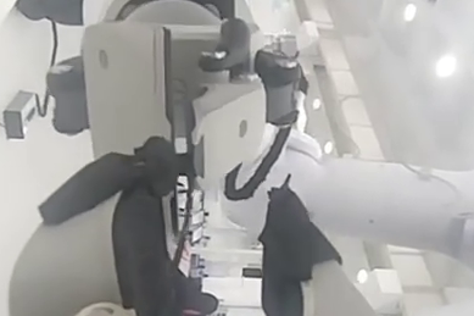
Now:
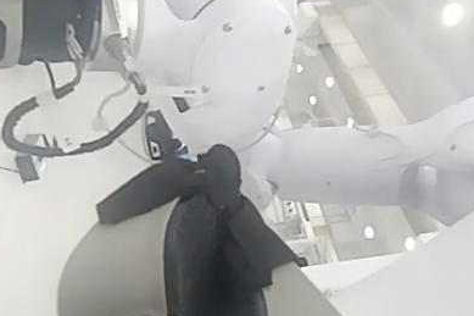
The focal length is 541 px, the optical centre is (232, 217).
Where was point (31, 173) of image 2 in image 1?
[16, 130]
